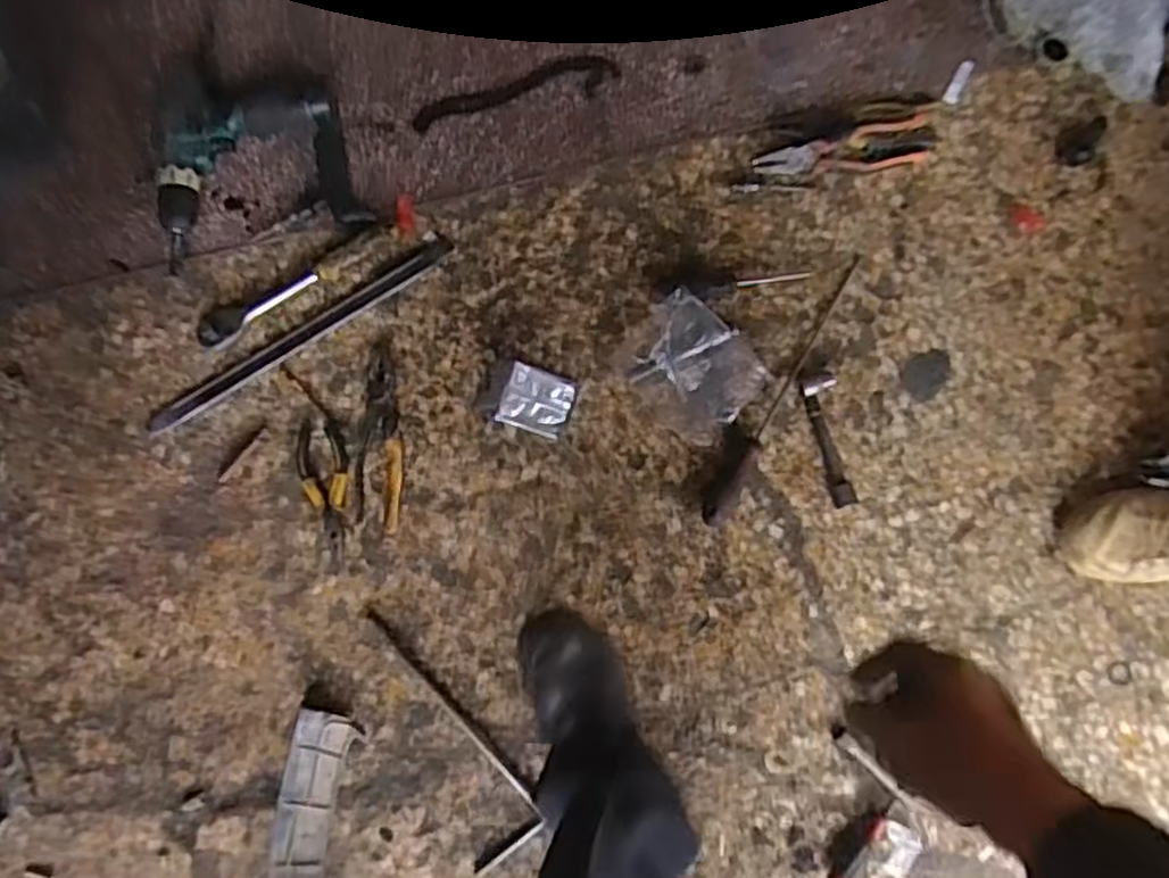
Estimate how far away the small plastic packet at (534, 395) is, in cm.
89.3
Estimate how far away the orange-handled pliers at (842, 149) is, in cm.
93.0
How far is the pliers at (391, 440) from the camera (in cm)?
88.2
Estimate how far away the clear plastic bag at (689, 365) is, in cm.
89.4
